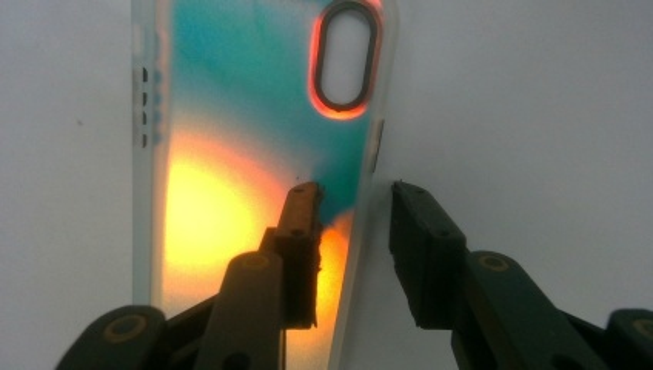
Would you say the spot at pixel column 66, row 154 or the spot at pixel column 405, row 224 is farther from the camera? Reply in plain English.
The spot at pixel column 66, row 154 lies farther out.
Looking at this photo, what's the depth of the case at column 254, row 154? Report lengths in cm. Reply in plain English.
That's 10.9 cm.
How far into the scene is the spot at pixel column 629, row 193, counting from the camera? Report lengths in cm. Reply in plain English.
About 10.0 cm.
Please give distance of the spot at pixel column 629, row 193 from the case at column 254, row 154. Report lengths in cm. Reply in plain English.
Around 11.6 cm, point to point.
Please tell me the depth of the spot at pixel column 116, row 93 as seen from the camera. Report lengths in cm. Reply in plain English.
That's 10.9 cm.
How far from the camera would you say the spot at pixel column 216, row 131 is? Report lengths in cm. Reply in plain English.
Maybe 10.8 cm.
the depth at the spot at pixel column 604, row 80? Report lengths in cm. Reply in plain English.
Looks like 9.4 cm.
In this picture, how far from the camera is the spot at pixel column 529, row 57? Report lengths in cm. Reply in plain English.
Close to 9.5 cm.
